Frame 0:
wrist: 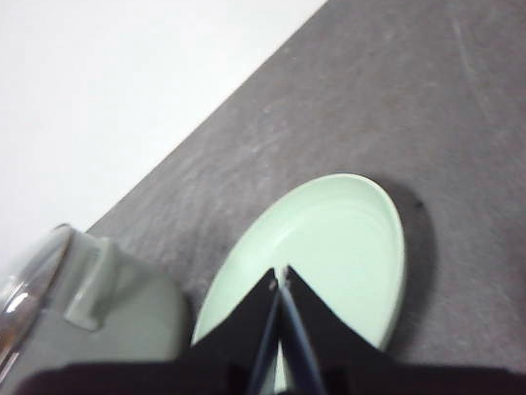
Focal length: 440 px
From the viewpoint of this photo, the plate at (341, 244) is 32.4 centimeters away.
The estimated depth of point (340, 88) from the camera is 49.0 centimeters.
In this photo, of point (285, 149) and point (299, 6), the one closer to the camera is point (285, 149).
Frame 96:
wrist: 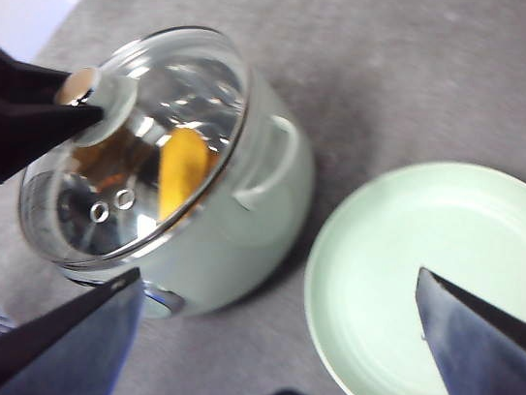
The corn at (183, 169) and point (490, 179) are 26.4 centimeters apart.
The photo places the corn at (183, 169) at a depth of 41.4 centimeters.
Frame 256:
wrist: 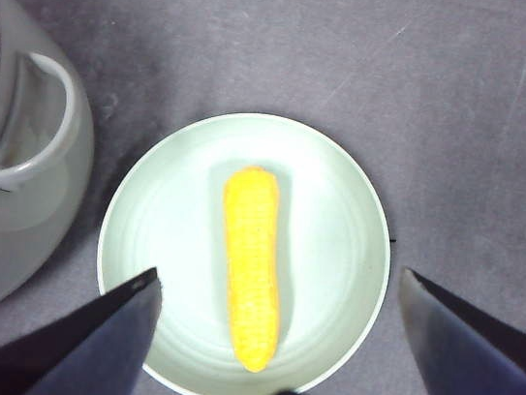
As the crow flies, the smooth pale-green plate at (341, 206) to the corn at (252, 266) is 8.6 centimeters.
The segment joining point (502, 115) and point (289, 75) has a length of 17.7 centimeters.
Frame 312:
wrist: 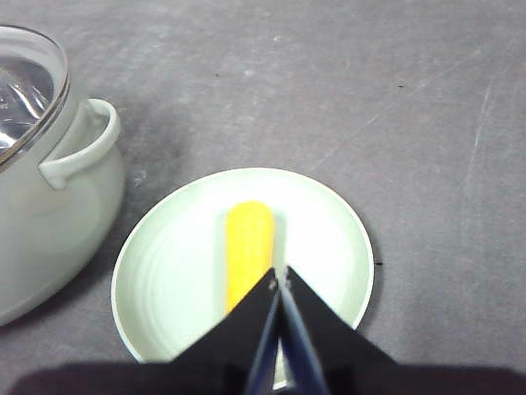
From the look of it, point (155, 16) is 67.9 centimeters from the camera.
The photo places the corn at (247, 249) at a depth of 33.2 centimeters.
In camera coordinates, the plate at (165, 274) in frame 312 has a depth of 36.5 centimeters.
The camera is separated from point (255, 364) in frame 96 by 38.3 centimeters.
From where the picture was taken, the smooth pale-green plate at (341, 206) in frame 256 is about 32.7 centimeters away.
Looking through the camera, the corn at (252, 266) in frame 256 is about 28.7 centimeters away.
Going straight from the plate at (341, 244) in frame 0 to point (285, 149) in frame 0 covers 20.9 centimeters.
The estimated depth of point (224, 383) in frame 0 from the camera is 5.5 centimeters.
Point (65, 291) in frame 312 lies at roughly 37.4 centimeters from the camera.
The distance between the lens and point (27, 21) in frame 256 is 26.2 centimeters.
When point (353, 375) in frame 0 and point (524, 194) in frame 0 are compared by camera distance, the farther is point (524, 194) in frame 0.
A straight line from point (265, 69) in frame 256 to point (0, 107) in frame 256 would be 20.7 centimeters long.
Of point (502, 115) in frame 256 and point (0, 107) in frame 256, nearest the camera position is point (0, 107) in frame 256.
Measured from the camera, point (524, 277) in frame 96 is 30.7 centimeters away.
